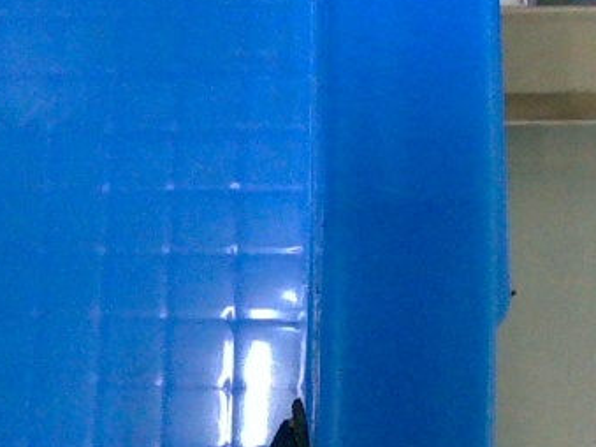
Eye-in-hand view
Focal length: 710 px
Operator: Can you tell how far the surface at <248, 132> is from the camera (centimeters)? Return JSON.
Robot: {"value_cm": 24.2}
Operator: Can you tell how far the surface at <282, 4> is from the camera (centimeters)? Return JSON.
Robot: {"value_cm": 25.2}
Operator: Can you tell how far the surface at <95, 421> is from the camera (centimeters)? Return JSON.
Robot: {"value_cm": 21.5}
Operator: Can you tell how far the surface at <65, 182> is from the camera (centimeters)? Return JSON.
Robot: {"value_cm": 23.7}
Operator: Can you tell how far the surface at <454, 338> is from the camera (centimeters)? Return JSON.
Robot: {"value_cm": 6.5}
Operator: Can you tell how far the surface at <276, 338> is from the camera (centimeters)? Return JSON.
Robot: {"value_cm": 22.8}
